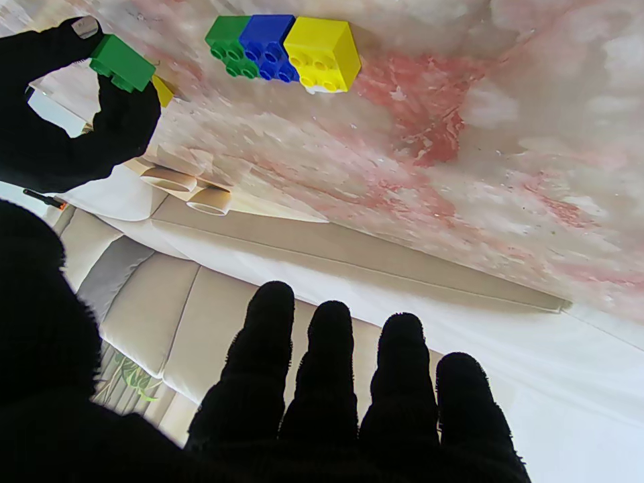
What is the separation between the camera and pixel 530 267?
416mm

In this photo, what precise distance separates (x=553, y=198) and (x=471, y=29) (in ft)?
0.502

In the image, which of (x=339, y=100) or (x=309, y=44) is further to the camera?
(x=339, y=100)

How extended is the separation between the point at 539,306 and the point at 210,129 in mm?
463

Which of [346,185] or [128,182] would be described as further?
[128,182]

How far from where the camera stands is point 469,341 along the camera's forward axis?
490 millimetres

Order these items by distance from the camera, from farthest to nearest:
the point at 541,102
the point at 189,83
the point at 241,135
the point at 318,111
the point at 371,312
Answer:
the point at 371,312
the point at 241,135
the point at 189,83
the point at 318,111
the point at 541,102

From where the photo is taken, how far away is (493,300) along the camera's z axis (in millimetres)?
497

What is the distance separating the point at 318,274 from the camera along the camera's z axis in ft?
1.957

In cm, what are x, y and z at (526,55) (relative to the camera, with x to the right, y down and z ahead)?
(9.1, -8.3, 16.9)

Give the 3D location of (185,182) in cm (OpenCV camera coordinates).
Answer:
(-30.6, -13.1, 80.4)

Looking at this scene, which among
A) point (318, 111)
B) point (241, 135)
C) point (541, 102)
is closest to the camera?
point (541, 102)

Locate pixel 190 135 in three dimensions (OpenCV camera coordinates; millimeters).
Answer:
(-183, -146, 498)

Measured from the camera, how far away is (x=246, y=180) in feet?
1.934

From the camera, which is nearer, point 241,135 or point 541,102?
point 541,102

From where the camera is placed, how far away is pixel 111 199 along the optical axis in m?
0.896

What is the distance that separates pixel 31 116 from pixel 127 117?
58 millimetres

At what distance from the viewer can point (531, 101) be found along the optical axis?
0.635ft

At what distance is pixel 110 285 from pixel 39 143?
64.8 centimetres

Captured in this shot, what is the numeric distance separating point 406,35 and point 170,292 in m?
0.655

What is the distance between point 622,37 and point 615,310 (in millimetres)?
380

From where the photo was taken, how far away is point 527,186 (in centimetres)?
26.7

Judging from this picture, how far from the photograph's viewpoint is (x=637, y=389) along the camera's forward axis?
1.368 ft
